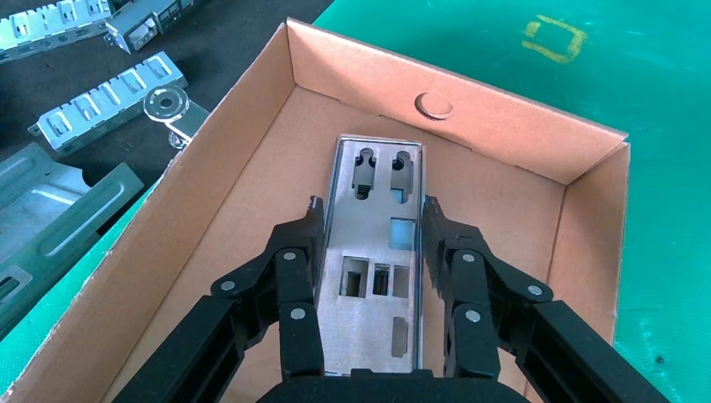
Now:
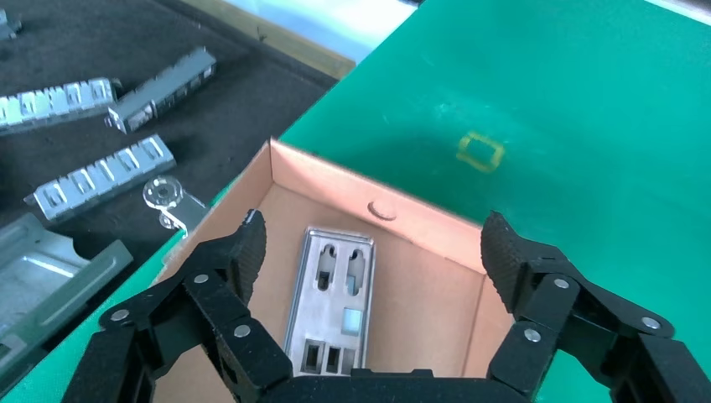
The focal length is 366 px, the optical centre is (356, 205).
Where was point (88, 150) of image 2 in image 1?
[91, 75]
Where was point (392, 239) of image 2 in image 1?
[446, 145]
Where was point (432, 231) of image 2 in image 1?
[501, 127]
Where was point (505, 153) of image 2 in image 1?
[586, 37]
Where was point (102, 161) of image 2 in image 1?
[106, 84]
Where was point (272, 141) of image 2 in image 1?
[290, 21]
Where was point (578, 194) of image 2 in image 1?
[689, 82]
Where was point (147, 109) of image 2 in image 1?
[150, 22]
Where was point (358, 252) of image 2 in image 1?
[403, 155]
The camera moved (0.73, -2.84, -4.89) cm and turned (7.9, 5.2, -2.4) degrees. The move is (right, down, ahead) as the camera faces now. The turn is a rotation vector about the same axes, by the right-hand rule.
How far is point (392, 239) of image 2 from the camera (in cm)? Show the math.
In image 1: (446, 145)
Lens distortion: small
Without the rotation = (446, 145) rotated by (-7.9, -5.2, 2.4) degrees = (412, 200)
Parallax in y = 200 - 239 = -39 px
Pixels from centre = 200 - 205 = -5 px
Depth = (focal length * move down - pixels from centre * move ahead) / parallax = (366 * (-2.84) - (-5) * (-4.89)) / (-39) = (-1039.44 - 24.45) / (-39) = -1063.89 / (-39) = 27.3 cm
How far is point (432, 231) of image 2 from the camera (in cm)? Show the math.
In image 1: (501, 127)
Lens distortion: small
Without the rotation = (501, 127) rotated by (-7.9, -5.2, 2.4) degrees = (463, 185)
Parallax in y = 185 - 231 = -46 px
Pixels from centre = 185 - 205 = -20 px
Depth = (focal length * move down - pixels from centre * move ahead) / parallax = (366 * (-2.84) - (-20) * (-4.89)) / (-46) = (-1039.44 - 97.8) / (-46) = -1137.24 / (-46) = 24.7 cm
